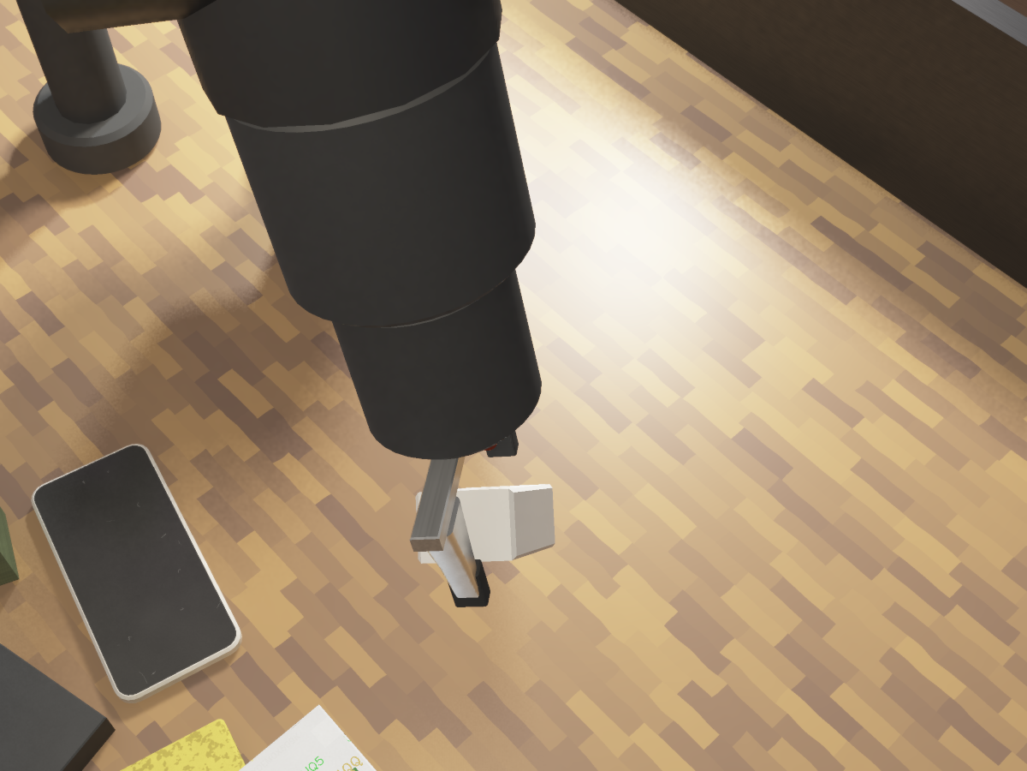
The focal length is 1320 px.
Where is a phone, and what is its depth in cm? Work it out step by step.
Position in the image: (135, 573)
Opposite edges: (75, 601), (194, 541)
Span in the image = √((194 − 75)² + (601 − 541)²) = 133 px
Actual span ≈ 7.0 cm
Depth = focal length × actual span / span in the image = 1320 × 7.0 / 133 = 69.5 cm
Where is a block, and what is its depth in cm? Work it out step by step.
Position in the image: (505, 521)
Opposite edges: (504, 487), (507, 560)
Span in the image = √((507 − 504)² + (560 − 487)²) = 73 px
Actual span ≈ 2.3 cm
Depth = focal length × actual span / span in the image = 1320 × 2.3 / 73 = 41.6 cm
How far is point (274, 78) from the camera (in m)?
0.31
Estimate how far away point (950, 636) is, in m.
0.72
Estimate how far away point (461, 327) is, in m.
0.37
